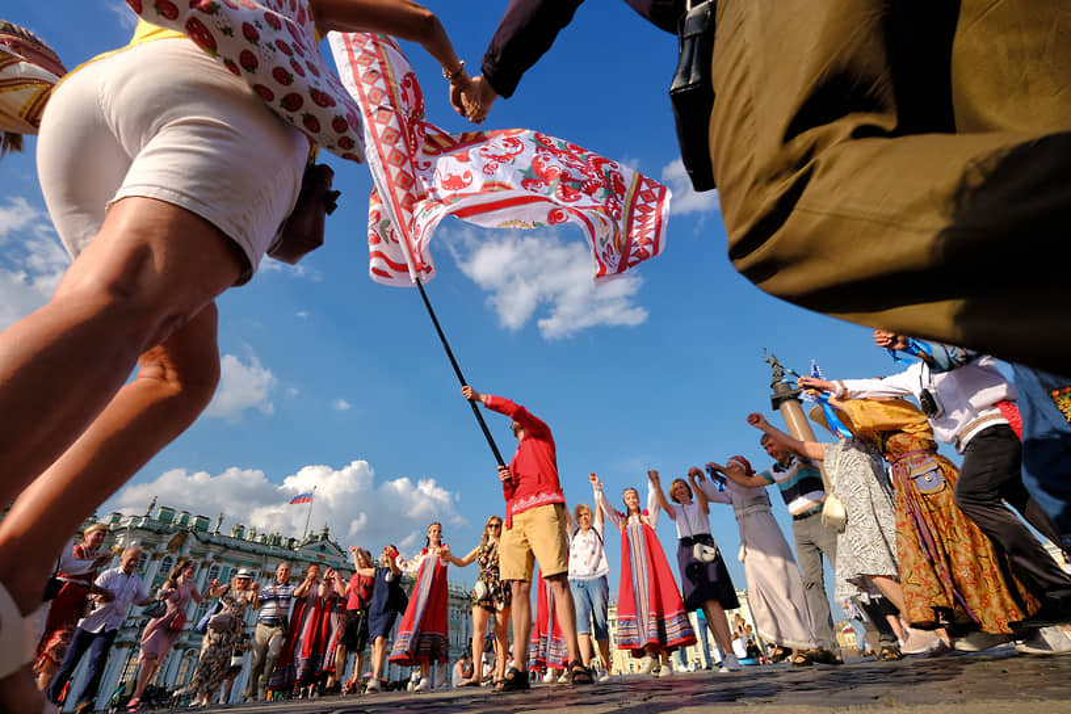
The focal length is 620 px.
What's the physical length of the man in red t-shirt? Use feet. 4.7
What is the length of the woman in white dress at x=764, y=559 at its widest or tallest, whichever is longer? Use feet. 4.6
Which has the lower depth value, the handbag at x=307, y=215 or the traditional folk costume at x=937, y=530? handbag
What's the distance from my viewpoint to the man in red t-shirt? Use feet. 10.2
